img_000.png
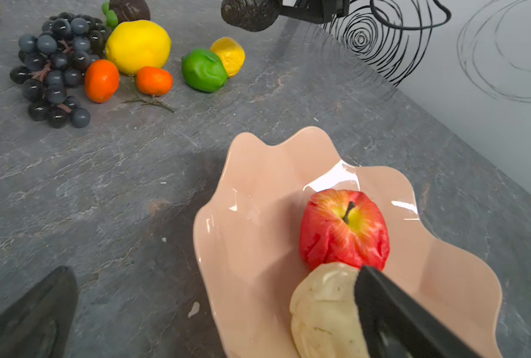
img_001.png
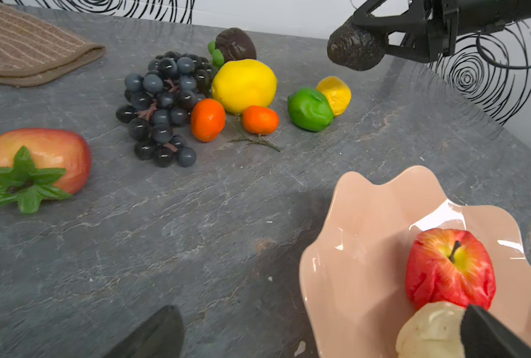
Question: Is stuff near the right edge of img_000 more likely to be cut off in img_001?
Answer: yes

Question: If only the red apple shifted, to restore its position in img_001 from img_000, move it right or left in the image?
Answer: right

